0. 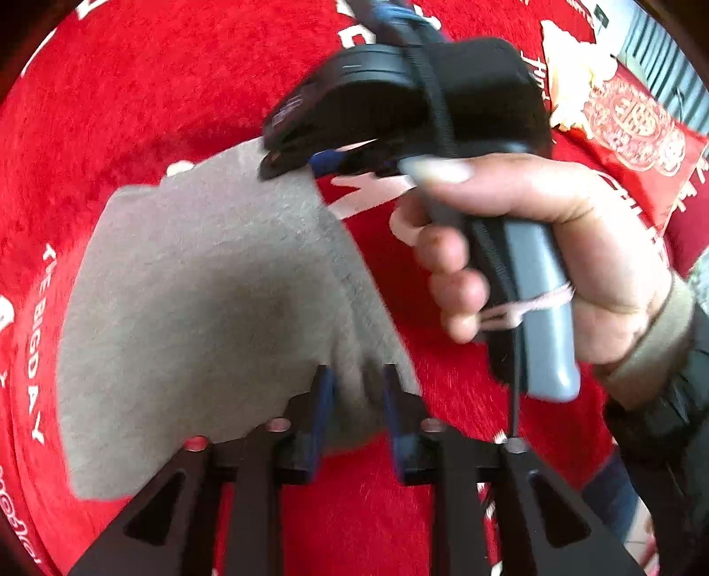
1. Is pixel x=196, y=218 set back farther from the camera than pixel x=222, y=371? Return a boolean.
true
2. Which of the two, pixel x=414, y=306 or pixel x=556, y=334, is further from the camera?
Probably pixel x=414, y=306.
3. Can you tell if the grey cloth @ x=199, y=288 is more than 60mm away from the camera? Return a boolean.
true
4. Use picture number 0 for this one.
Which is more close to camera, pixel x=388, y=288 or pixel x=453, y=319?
Pixel x=453, y=319 is closer to the camera.
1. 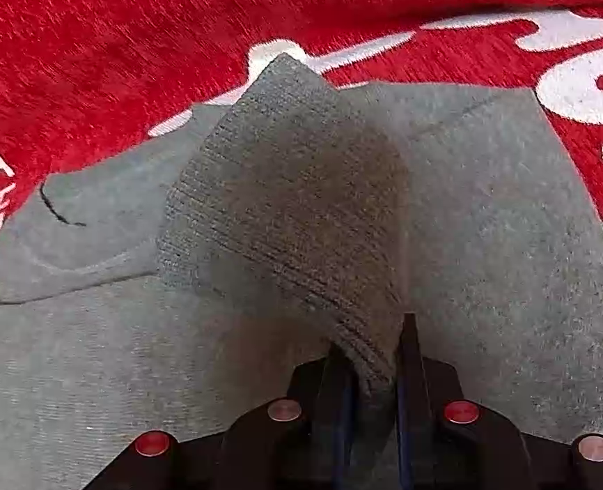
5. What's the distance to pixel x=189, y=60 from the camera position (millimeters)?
Estimated at 242mm.
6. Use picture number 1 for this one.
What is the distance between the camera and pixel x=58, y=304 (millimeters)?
Roughly 205mm from the viewpoint.
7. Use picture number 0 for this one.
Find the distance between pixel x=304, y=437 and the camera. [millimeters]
Somewhere near 73mm.
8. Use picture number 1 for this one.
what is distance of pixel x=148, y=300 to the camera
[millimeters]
It's 188mm away.
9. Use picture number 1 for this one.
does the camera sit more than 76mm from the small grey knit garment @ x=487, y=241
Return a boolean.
true
